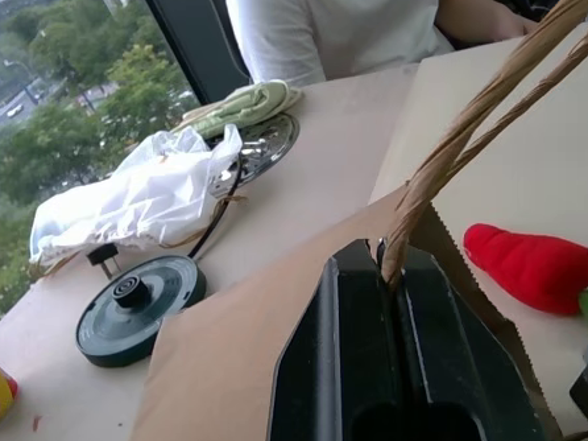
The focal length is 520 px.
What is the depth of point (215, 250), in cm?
49.3
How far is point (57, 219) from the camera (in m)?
0.610
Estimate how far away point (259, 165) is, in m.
0.599
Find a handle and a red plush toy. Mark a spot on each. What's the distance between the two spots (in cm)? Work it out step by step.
Handle: pixel (448, 163), depth ≈ 7.5 cm
Red plush toy: pixel (546, 271), depth ≈ 28.9 cm
Offset in the image plane ≈ 10.4 cm
Depth offset = 28.9 - 7.5 = 21.4 cm
Total distance = √(offset in the image plane² + depth offset²) = √(10.4² + 21.4²) = 23.8 cm
